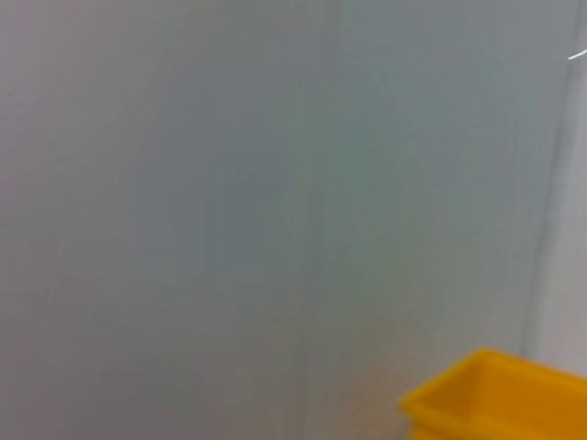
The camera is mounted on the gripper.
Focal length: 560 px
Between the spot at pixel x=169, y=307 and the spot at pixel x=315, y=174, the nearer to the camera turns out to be the spot at pixel x=169, y=307.
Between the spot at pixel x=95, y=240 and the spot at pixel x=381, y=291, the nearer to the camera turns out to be the spot at pixel x=95, y=240.
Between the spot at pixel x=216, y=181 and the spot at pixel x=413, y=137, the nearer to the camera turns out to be the spot at pixel x=216, y=181.
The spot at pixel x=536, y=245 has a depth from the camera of 26.3 inches.
